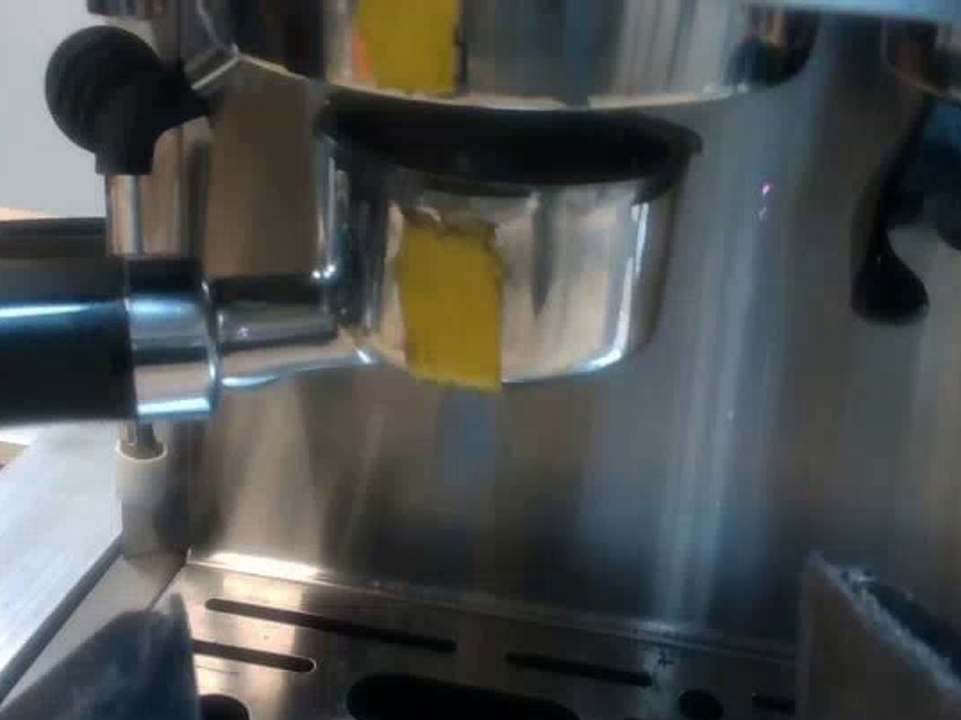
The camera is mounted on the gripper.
the yellow strip near [445, 304] width (real) - 0.6 inches.
the yellow strip near [445, 304] overall length - 1.0 inches.
closest between the yellow strip near [445, 304] and the black knob near [106, 90] - The yellow strip.
